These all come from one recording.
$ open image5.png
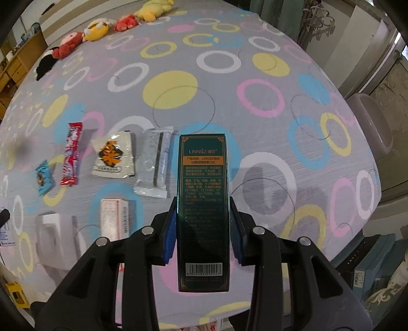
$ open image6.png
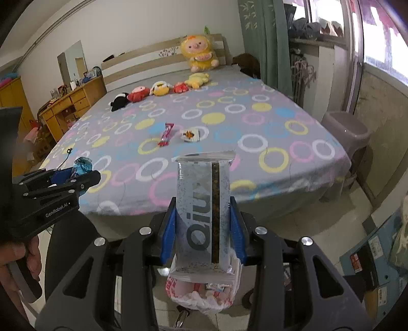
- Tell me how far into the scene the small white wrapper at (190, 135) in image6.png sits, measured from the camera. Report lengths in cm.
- 59.6 cm
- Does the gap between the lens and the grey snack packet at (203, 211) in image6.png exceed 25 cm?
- No
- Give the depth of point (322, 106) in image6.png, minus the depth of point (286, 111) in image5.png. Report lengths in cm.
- 59.5 cm
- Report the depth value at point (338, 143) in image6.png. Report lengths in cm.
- 44.6 cm
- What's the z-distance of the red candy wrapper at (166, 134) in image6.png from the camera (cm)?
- 60.3 cm
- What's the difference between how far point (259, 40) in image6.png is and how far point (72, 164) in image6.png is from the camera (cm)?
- 55.7 cm
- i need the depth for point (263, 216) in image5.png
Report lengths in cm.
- 19.6 cm
